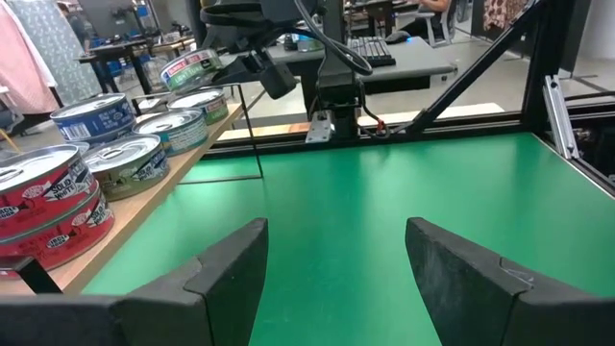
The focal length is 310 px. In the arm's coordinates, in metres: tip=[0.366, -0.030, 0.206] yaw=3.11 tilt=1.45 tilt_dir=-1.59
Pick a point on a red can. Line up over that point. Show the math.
Red can: at (43, 196)
Spot straight below the gripper: below the picture
Offset right in the picture ≈ -0.187 m
Offset up in the picture ≈ 0.082 m
Picture right, in the arm's axes = (cos(yaw), sin(yaw)) = (cos(3.11), sin(3.11)) = (-1.000, 0.032)
Picture up, in the arm's axes = (-sin(yaw), cos(yaw)) = (-0.032, -1.000)
Move = offset right × picture right + offset up × picture up = -0.187 × (-1.000, 0.032) + 0.082 × (-0.032, -1.000) = (0.184, -0.088) m
New position = tip + move = (0.366, -0.030) + (0.184, -0.088) = (0.550, -0.118) m
Distance to move = √(0.184² + (-0.088)²) = 0.204 m
Lined up to begin with (within 0.02 m)? 0.204 ≥ 0.02, so no
